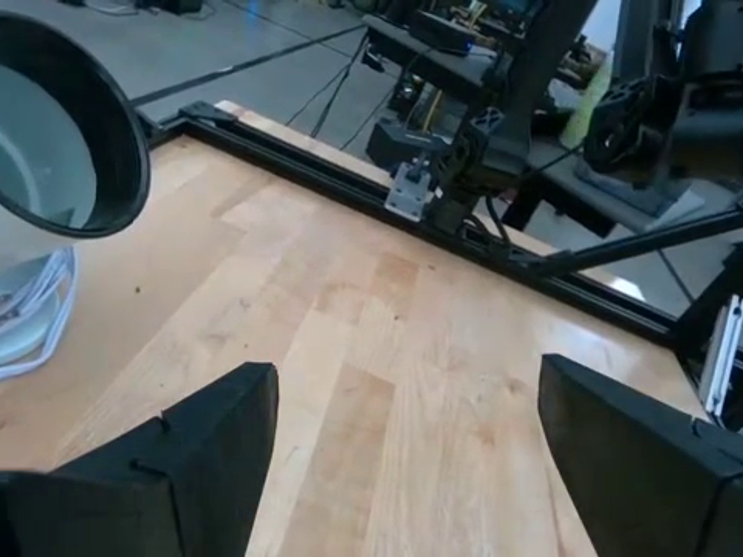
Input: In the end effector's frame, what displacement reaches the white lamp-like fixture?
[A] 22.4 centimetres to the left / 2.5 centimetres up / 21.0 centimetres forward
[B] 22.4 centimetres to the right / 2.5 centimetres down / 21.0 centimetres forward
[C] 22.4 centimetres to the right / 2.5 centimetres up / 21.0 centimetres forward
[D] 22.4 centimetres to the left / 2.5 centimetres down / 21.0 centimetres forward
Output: [A] 22.4 centimetres to the left / 2.5 centimetres up / 21.0 centimetres forward
